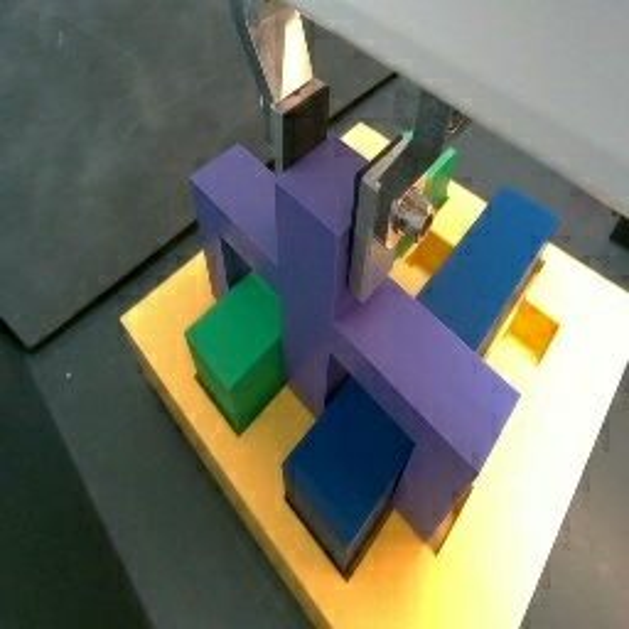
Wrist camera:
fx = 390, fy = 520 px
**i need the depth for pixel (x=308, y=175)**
0.134 m

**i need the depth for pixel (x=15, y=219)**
0.278 m

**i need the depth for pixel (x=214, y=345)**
0.186 m

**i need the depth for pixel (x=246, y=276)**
0.208 m

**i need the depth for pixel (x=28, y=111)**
0.282 m

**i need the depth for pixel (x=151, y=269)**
0.329 m

